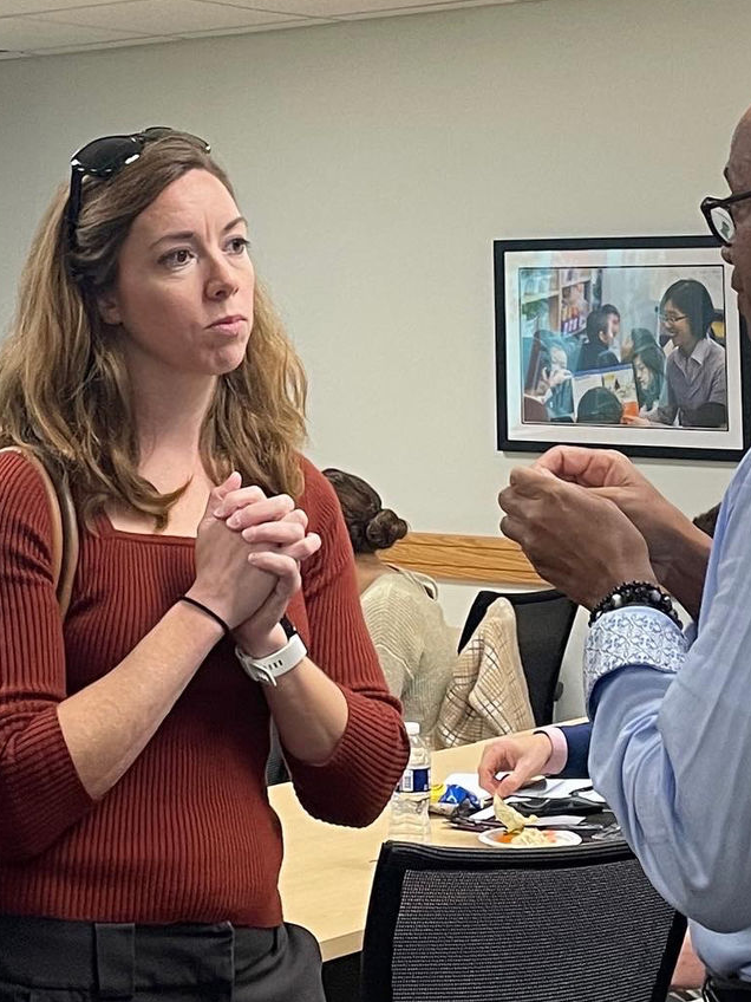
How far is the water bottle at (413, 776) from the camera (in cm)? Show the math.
Edge pixels: (411, 721), (409, 842)
Actual size ~ 21.3 cm
Size in the image = sqrt((411 - 409)**2 + (842 - 721)**2) = 121 px
Focal length ~ 1870 px
Depth = focal length * actual size / size in the image = 1870 * 21.3 / 121 = 329.2 cm
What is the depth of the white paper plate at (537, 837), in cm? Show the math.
Edge pixels: (478, 837), (582, 838)
Actual size ~ 18.0 cm
Size in the image = sqrt((582 - 478)**2 + (838 - 837)**2) = 104 px
Depth = focal length * actual size / size in the image = 1870 * 18.0 / 104 = 323.7 cm
